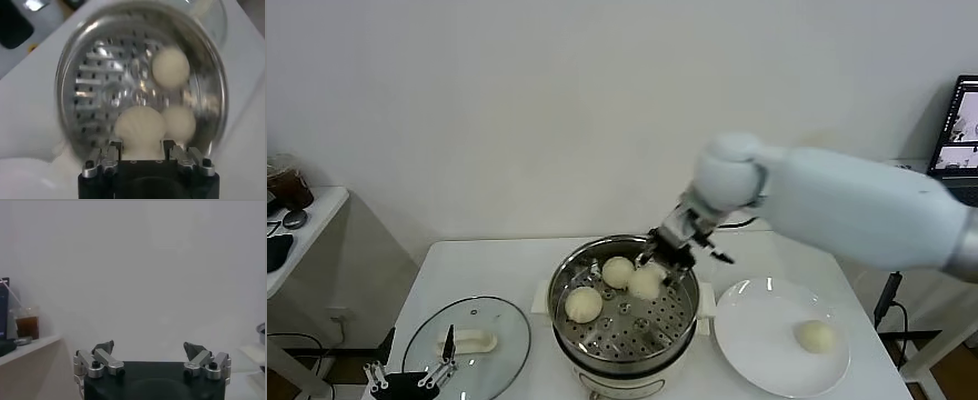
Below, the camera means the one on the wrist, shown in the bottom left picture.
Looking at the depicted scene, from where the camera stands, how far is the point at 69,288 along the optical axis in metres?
0.729

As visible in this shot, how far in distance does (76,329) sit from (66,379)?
0.208 metres

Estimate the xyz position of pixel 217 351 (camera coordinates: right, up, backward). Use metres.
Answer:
(0.318, -0.191, -0.645)

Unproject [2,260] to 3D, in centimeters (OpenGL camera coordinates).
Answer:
(-54.9, 16.7, -77.7)

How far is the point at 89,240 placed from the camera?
2.343ft

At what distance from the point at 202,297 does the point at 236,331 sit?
6.97 inches

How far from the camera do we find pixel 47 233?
74.1 cm

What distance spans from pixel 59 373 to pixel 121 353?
0.278 m

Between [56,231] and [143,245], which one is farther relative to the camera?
[56,231]

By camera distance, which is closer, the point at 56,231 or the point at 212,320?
the point at 212,320

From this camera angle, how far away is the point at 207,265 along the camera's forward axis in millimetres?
646

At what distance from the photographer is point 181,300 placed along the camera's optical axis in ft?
2.169

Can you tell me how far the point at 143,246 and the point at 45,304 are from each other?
1.519 ft

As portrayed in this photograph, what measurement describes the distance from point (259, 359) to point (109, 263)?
1.881ft

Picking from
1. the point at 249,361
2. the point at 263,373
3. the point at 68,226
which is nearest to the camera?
the point at 263,373

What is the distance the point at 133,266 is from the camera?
2.255 feet

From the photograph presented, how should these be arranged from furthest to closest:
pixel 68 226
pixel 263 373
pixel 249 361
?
pixel 68 226 > pixel 249 361 > pixel 263 373

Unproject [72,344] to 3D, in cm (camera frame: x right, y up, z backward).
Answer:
(-24.1, -17.6, -73.0)

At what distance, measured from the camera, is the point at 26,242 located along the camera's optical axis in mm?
757

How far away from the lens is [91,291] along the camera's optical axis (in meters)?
0.714

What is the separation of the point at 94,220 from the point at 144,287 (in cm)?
33.0

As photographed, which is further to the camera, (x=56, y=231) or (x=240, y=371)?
(x=56, y=231)

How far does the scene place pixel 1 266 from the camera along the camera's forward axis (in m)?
0.778
